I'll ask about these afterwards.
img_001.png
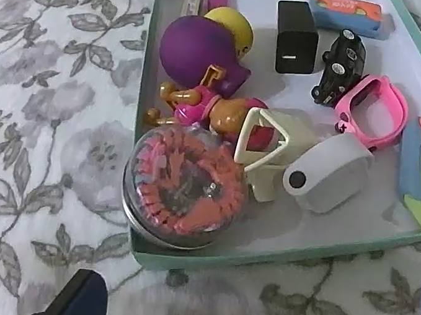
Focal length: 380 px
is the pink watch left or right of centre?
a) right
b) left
a
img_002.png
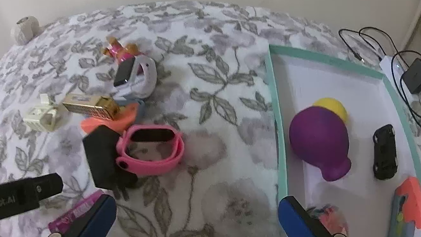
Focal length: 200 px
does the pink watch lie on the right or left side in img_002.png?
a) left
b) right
a
